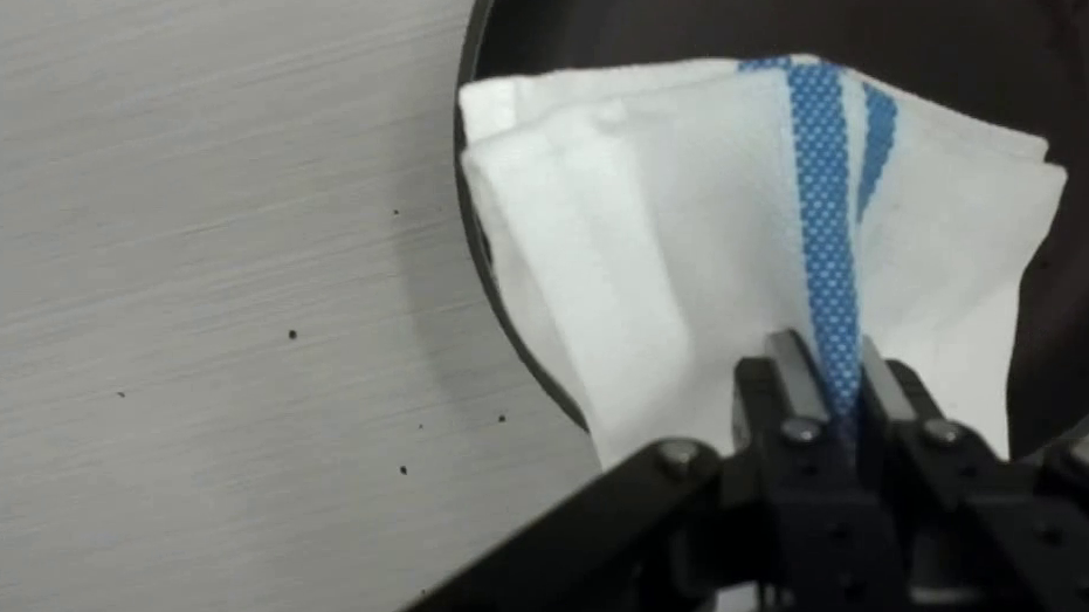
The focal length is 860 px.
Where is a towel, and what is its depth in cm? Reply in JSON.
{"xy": [723, 201], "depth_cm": 16.0}
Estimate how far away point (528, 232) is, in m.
0.165
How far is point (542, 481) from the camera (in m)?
0.425
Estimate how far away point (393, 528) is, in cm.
43.2
